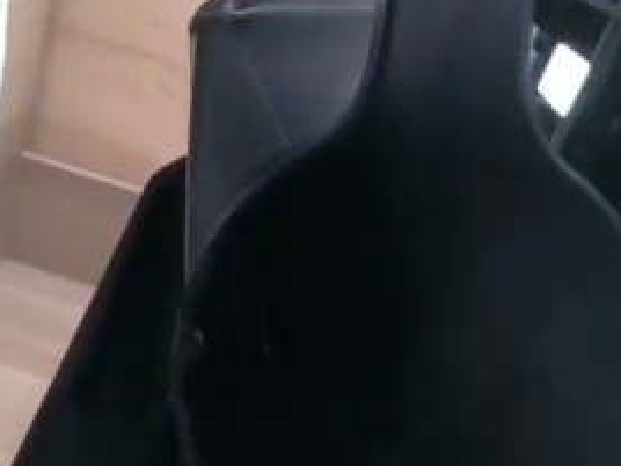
Depth to the spot at (17,163), please.
A) 847mm
B) 7138mm
C) 1723mm
D) 3507mm

A

The spot at (15,416) from the spot at (121,170), distance?
A) 1317mm
B) 495mm
C) 303mm
D) 807mm

C

Quick one: depth of the spot at (121,170)?
A) 3009mm
B) 5600mm
C) 1617mm
D) 869mm

D

In terms of distance from the camera, does the spot at (75,258) exceed the spot at (15,416)?
A) No
B) Yes

B

Can you tell how far the spot at (54,105) is from the camera?
A) 474mm
B) 1495mm
C) 842mm

C

Estimate depth: the spot at (12,202).
A) 1515mm
B) 493mm
C) 864mm

C

From the camera, how far is the spot at (103,205)?
A) 1485mm
B) 861mm

B

